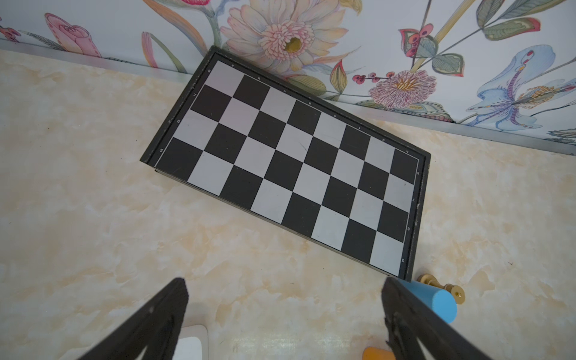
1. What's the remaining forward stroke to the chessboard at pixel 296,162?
The chessboard at pixel 296,162 is 15.5 centimeters ahead.
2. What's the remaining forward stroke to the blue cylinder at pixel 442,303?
The blue cylinder at pixel 442,303 is 6.6 centimeters ahead.
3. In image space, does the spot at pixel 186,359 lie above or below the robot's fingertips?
In the photo, the spot at pixel 186,359 is below the robot's fingertips.
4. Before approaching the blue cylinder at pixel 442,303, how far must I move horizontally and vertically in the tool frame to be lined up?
It's 16.0 centimeters right and 11.4 centimeters down.
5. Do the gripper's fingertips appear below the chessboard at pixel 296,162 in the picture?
Yes.
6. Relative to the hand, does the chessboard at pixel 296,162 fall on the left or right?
Right, I think.
